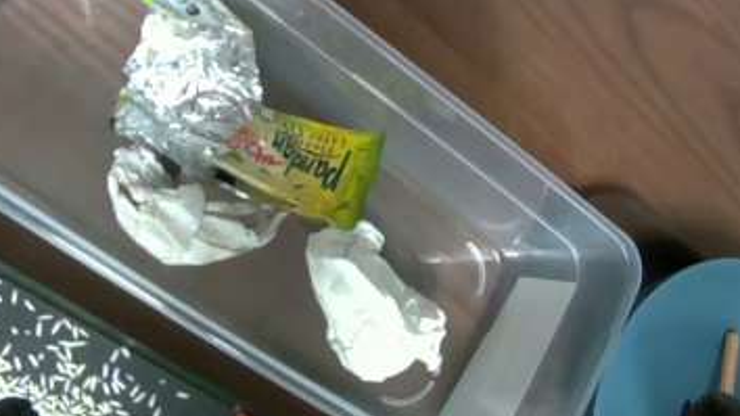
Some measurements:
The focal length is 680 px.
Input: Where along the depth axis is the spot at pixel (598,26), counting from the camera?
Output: Estimated at 17.2in.
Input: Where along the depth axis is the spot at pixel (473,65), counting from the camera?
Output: Estimated at 15.8in.
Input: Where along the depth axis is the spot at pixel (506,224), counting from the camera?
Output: Estimated at 14.2in.
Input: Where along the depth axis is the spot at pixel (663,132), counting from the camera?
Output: Estimated at 17.7in.
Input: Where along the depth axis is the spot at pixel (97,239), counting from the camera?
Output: Estimated at 12.6in.
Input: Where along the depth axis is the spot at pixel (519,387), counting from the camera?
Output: Estimated at 13.0in.
